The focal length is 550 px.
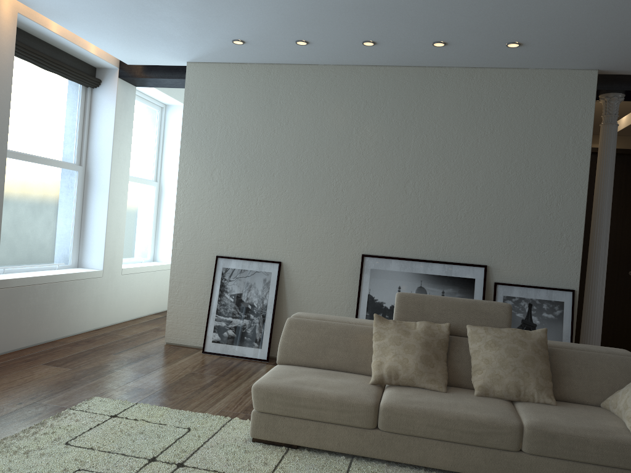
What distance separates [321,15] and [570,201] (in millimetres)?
2787

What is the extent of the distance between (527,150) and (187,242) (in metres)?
3.49

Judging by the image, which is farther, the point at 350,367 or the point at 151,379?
the point at 151,379

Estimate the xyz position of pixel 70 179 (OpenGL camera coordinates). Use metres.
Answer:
(-2.74, 0.64, -6.10)

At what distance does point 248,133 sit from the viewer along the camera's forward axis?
5.63m

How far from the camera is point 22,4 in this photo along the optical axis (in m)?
4.77

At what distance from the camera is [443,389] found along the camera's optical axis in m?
3.40

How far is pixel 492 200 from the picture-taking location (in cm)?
513

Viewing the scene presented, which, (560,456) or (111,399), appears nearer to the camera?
(560,456)

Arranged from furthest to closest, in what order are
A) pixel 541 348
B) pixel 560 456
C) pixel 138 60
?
pixel 138 60 > pixel 541 348 > pixel 560 456

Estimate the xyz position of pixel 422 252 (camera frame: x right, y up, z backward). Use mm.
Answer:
(1030, -157, -5265)

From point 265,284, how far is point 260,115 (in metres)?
1.73

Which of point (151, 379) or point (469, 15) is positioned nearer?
point (469, 15)

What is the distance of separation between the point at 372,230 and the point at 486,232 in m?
1.07

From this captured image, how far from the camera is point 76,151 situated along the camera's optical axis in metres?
6.22

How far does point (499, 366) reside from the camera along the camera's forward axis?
3.40 meters

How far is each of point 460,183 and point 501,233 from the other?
2.00 ft

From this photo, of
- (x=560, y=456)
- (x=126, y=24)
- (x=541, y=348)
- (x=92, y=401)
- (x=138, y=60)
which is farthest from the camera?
(x=138, y=60)

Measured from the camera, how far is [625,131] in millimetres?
7327

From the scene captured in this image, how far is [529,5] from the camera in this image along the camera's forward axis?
3.76m

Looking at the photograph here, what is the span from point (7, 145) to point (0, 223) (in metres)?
0.68

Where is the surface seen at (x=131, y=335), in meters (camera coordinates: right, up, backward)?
(-2.05, -1.10, -6.08)

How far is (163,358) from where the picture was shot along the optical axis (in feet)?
17.0
